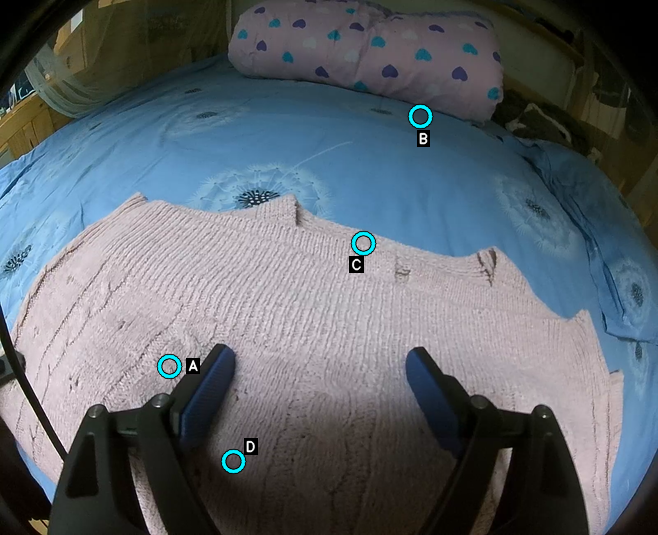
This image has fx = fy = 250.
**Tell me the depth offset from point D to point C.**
0.091 m.

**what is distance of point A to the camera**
0.107 m.

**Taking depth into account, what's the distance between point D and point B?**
0.671 m.

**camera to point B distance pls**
0.475 m.

